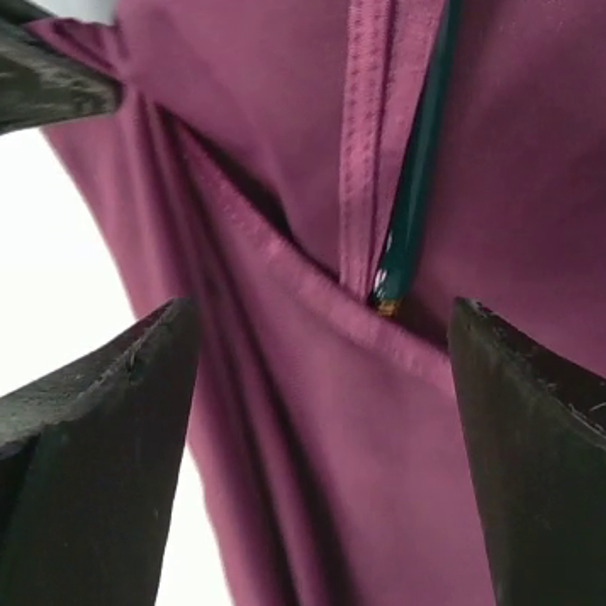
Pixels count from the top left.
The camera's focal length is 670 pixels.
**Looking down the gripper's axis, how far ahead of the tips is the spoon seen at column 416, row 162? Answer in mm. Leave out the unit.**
31

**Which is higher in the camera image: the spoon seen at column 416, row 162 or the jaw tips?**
the spoon seen at column 416, row 162

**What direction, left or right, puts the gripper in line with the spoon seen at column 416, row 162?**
right

